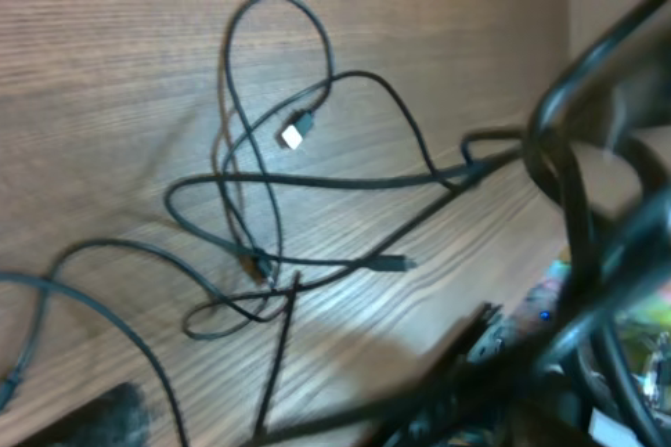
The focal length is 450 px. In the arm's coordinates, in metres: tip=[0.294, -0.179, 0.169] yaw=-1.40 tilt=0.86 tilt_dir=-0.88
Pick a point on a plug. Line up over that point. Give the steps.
Plug: pixel (298, 129)
Spot straight below the gripper: (67, 294)
Gap right in the image ~ 0.154 m
Gap up in the image ~ 0.104 m
Image right, in the arm's axes = (cos(yaw), sin(yaw)) = (cos(-1.40), sin(-1.40)) = (0.170, -0.985)
Image up, in the arm's axes = (-sin(yaw), cos(yaw)) = (0.985, 0.170)
Move = gap right * image right + gap up * image up = 0.154 * (0.170, -0.985) + 0.104 * (0.985, 0.170) = (0.129, -0.134) m
Target = tip + move = (0.294, -0.179) + (0.129, -0.134) = (0.423, -0.313) m
Length of the move = sqrt(0.129**2 + (-0.134)**2) = 0.186 m
Lined up to begin with (within 0.02 m)? 0.186 >= 0.02, so no
